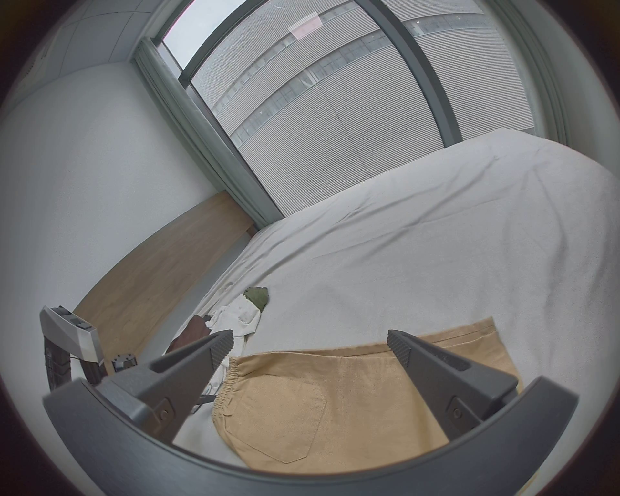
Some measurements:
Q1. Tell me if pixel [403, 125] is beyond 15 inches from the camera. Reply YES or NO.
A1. YES

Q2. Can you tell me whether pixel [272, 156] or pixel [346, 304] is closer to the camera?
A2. That's pixel [346, 304].

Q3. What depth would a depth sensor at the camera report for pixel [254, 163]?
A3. It's about 47.9 inches away.

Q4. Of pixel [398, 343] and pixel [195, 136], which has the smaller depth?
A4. Pixel [398, 343] is closest.

